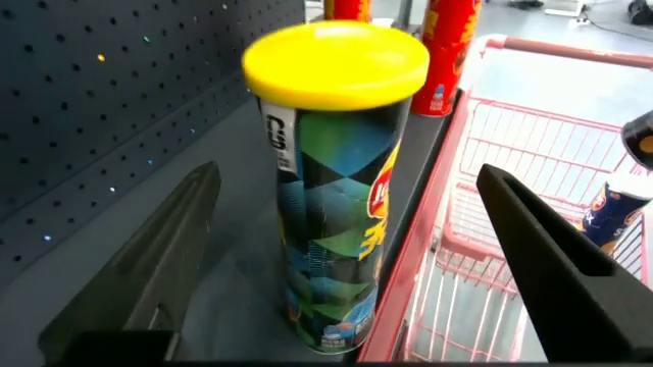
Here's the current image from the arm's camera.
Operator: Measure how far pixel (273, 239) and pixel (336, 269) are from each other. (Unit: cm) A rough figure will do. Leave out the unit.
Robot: 15
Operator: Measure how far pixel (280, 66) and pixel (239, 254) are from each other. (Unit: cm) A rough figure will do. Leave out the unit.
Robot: 21
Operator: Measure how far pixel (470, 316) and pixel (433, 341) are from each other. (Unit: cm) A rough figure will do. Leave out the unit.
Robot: 16
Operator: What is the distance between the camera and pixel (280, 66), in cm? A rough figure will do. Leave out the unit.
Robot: 12
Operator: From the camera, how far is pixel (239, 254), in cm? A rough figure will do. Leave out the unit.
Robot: 30
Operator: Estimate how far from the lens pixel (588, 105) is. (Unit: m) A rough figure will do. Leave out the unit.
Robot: 2.37
